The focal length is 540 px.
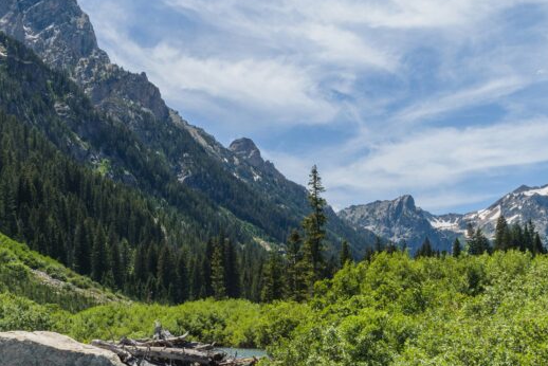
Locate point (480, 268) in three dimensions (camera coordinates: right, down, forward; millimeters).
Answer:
(19575, 8340, 55584)

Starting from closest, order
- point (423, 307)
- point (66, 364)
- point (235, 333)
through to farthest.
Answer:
1. point (66, 364)
2. point (423, 307)
3. point (235, 333)

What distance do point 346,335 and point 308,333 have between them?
520 centimetres

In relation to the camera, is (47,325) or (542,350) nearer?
(542,350)

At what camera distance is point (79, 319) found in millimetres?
59813

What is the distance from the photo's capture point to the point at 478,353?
1967cm

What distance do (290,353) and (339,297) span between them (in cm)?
2840

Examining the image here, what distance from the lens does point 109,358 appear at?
38.3 metres

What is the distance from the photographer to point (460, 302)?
3981cm

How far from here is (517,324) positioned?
2162 cm

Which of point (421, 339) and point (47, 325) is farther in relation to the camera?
point (47, 325)

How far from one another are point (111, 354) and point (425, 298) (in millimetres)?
24383

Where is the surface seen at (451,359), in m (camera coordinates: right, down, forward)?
(6.08, 6.22, 20.00)

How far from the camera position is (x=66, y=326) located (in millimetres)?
56371

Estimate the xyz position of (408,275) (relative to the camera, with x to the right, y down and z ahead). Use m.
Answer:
(13.95, 9.96, 60.09)

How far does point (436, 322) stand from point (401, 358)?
5.87 metres

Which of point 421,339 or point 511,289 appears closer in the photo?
point 421,339

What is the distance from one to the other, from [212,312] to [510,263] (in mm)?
40479

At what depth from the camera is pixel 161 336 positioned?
4916 centimetres

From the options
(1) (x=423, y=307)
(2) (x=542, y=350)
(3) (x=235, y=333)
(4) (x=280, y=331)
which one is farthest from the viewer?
(3) (x=235, y=333)

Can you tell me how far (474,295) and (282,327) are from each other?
21.5 meters

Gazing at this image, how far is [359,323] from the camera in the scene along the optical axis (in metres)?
29.7

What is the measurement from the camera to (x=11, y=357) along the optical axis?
35.3m
